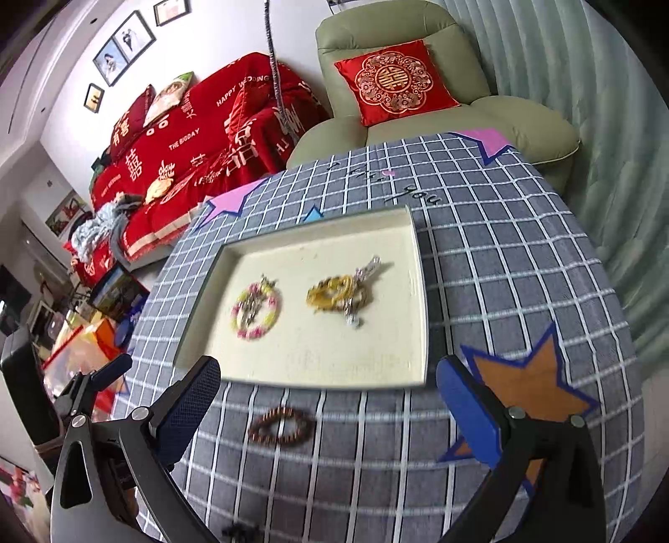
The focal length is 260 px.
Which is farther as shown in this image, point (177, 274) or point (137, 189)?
point (137, 189)

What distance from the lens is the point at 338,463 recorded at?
18.3 cm

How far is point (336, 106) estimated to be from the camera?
98.7 cm

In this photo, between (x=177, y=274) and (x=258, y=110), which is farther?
(x=258, y=110)

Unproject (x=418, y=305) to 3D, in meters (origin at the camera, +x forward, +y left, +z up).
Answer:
(0.244, -0.090, -0.019)

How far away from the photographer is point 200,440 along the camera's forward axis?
0.235m

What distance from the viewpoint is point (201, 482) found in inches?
7.92

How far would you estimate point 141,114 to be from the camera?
1224mm

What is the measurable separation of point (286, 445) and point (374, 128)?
1.000m

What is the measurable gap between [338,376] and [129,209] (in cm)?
204.4

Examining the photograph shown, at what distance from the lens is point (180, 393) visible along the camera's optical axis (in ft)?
0.252

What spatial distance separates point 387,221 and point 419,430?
239 millimetres

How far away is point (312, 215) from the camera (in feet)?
1.312

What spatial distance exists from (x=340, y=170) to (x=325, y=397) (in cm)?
40.4

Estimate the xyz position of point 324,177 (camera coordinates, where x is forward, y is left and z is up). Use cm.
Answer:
(46.5, 0.6, 20.9)

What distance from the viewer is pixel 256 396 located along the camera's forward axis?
24.7cm

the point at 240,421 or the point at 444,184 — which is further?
the point at 444,184
